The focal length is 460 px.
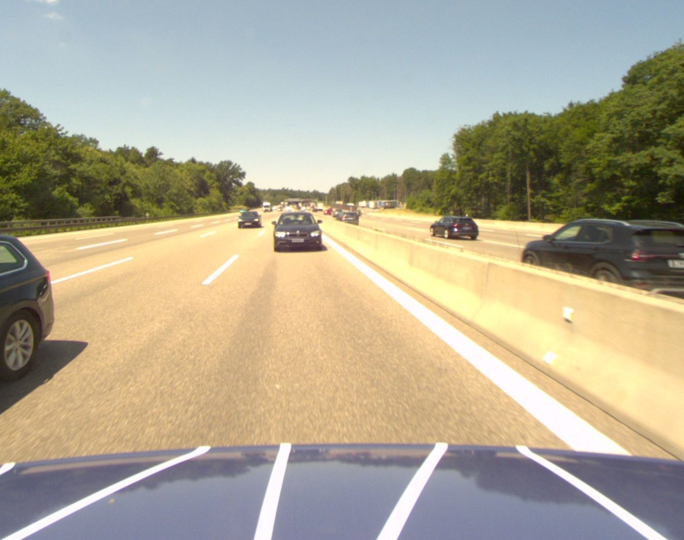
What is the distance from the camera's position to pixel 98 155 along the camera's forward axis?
63167 mm

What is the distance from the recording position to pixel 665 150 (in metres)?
52.6

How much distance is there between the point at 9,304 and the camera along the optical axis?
3.96 metres

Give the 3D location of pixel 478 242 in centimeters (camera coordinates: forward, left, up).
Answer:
(2827, -769, 178)

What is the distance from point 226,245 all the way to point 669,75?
2369 inches

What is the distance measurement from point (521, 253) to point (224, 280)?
1490 centimetres

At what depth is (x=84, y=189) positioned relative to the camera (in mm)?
52937

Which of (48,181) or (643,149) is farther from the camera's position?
(643,149)

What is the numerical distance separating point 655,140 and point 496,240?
41999 millimetres

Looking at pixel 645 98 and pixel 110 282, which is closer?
pixel 110 282

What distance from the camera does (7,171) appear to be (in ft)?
127

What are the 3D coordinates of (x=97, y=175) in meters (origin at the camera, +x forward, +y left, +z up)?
(52.79, 30.54, 11.68)

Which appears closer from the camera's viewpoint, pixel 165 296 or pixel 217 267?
pixel 165 296

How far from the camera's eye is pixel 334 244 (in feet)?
66.5

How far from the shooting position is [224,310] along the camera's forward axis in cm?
760

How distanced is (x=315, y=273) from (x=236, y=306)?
394 centimetres

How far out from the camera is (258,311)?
760 cm

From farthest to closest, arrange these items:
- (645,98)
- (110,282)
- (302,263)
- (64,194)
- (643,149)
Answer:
1. (643,149)
2. (645,98)
3. (64,194)
4. (302,263)
5. (110,282)

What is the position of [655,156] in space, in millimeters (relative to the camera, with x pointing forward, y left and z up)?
(57550, -35904, 13648)

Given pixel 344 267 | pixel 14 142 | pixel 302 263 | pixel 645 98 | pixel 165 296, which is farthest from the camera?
pixel 645 98

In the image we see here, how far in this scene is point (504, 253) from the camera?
21.3m

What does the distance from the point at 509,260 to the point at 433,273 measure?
11.0 meters

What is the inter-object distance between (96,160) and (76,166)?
528 inches
